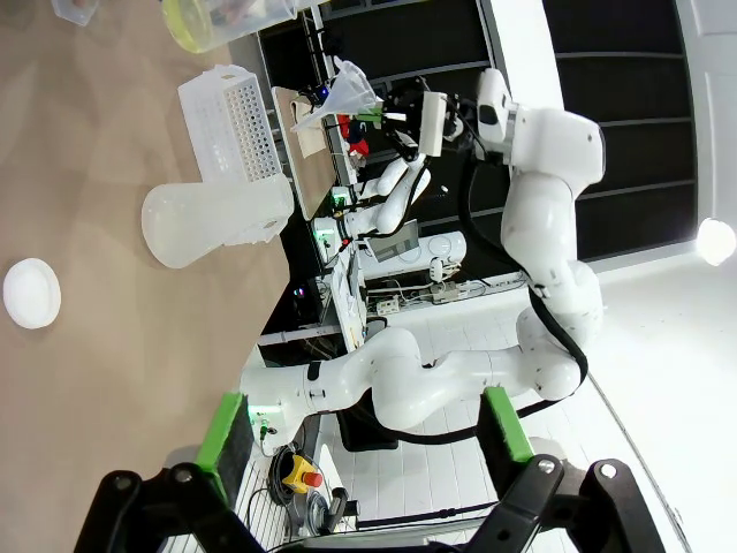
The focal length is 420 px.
If I'm looking through this camera, how far away is point 172,418? [centimetres] Tell me briefly.
Answer: 40.8cm from the camera.
What distance is point 439,133 from the camera at? [centimetres] Tell me briefly.
Answer: 45.4cm, roughly.
Distance of point 301,226 from the lens? [centimetres] Tell me briefly.
Answer: Maybe 186.5cm.
Estimate the distance between the camera and point 488,134. [centimetres] Tell me briefly.
Answer: 48.6cm.
Point 130,227 or point 651,416, which one's closer? Answer in a sentence.
Answer: Point 130,227 sits closer.
More than 38cm between the camera and point 285,468? Write 1 for yes and 0 for no.
Answer: 1
